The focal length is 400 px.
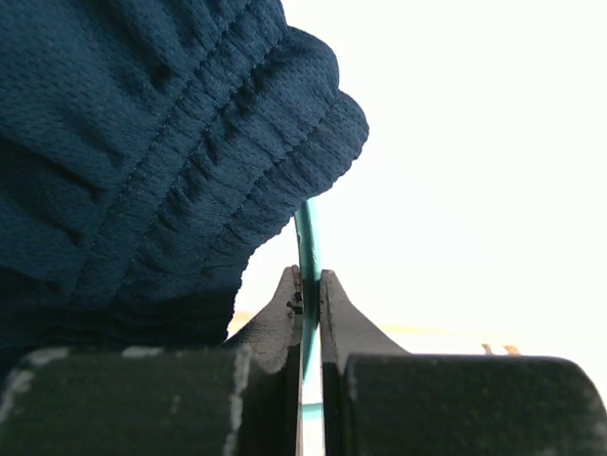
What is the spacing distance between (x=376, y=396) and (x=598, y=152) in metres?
0.56

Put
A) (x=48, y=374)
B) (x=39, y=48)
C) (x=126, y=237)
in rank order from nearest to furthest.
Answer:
(x=48, y=374) → (x=39, y=48) → (x=126, y=237)

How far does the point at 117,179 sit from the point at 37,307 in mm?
37

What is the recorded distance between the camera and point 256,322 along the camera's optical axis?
0.311 feet

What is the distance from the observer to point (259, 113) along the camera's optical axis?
100 millimetres

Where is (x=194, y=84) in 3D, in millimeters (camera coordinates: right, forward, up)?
(-25, 93, 33)

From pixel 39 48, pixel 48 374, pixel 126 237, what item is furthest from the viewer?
pixel 126 237

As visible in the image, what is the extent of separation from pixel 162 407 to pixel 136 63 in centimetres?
7.7

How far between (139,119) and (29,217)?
0.03 metres

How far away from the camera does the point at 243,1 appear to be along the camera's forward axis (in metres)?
0.09

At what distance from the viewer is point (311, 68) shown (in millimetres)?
101

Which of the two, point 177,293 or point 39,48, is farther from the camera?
point 177,293

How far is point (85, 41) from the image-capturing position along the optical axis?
0.08 metres

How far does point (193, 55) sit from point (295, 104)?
27 mm

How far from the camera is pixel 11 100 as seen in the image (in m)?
0.07

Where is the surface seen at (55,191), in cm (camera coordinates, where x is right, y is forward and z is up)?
(-5.3, 8.7, 0.8)

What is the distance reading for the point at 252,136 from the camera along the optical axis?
10.1 centimetres

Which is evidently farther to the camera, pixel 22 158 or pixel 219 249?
pixel 219 249

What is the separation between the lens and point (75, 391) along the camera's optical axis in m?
0.03

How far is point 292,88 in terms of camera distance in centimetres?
10.1

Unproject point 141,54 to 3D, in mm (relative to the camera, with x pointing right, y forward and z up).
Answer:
(-34, 86, 37)

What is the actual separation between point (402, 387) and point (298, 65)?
0.09m
